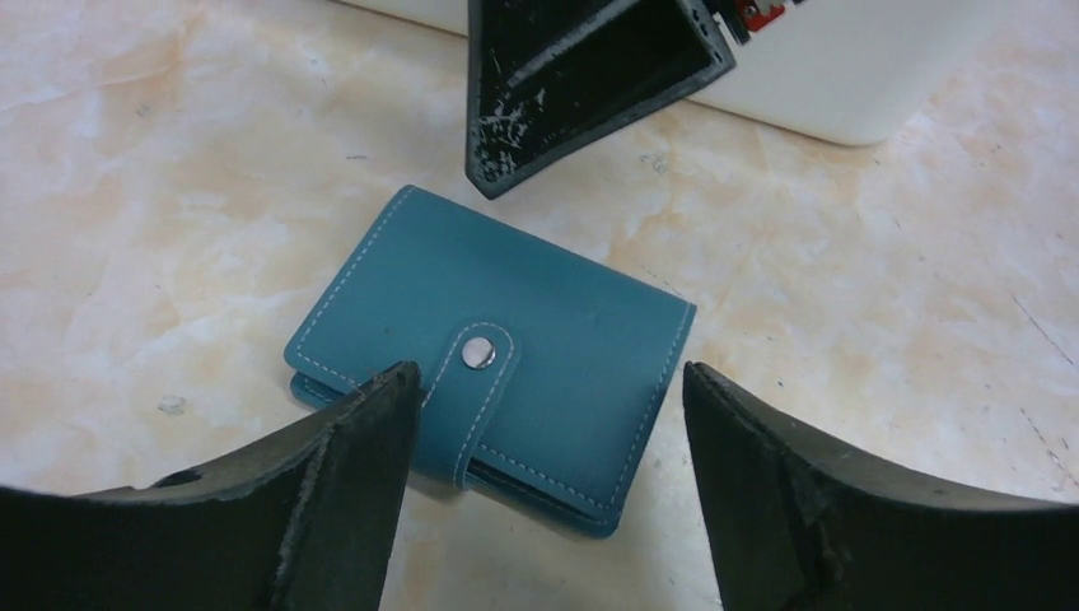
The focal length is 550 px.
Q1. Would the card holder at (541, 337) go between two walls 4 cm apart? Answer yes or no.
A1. No

